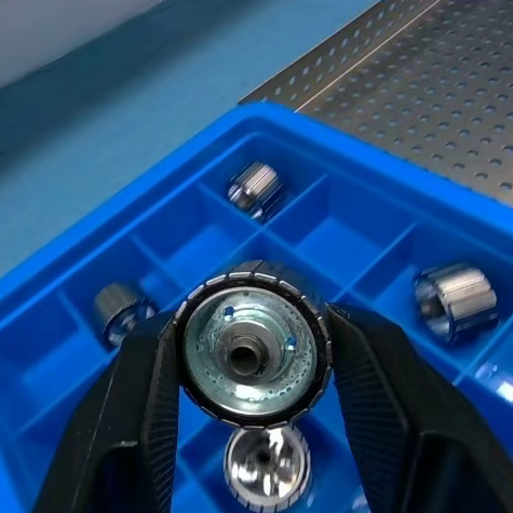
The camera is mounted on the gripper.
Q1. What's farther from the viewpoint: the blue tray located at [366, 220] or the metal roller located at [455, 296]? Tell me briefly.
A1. Probably the blue tray.

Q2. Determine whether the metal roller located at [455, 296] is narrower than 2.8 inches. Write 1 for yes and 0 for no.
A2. 1

